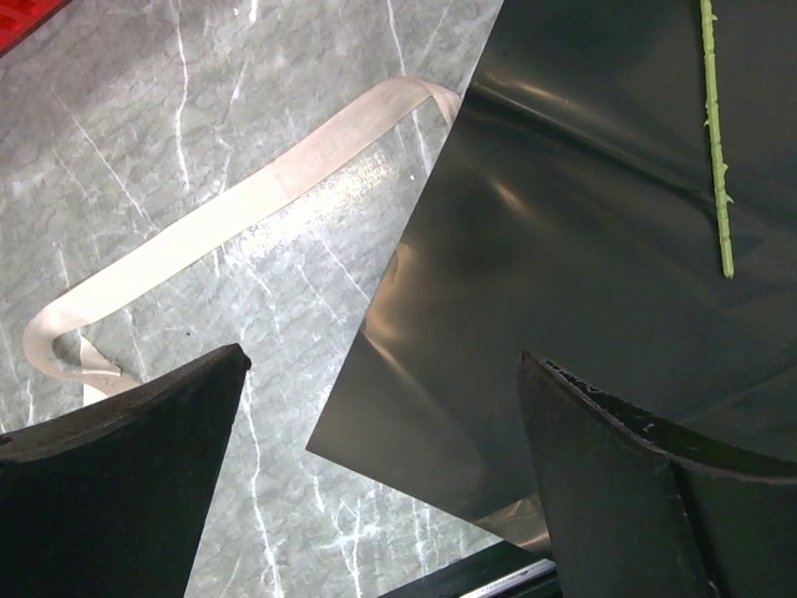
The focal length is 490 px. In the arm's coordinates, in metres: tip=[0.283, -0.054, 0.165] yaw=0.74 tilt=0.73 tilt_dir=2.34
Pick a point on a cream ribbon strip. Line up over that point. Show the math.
Cream ribbon strip: at (377, 111)
Going straight down, the gripper lands at: (396, 292)
Offset right in the picture ≈ -0.011 m
Offset up in the picture ≈ 0.107 m
Picture right, in the arm's axes = (cos(yaw), sin(yaw)) = (cos(0.74), sin(0.74)) = (0.738, 0.674)
Picture up, in the arm's axes = (-sin(yaw), cos(yaw)) = (-0.674, 0.738)
Move = offset right × picture right + offset up × picture up = -0.011 × (0.738, 0.674) + 0.107 × (-0.674, 0.738) = (-0.080, 0.072) m
Goal = tip + move = (0.283, -0.054) + (-0.080, 0.072) = (0.203, 0.018) m
Distance to move = √((-0.080)² + 0.072²) = 0.108 m
Lined up before moving (within 0.02 m)? 0.108 ≥ 0.02, so no
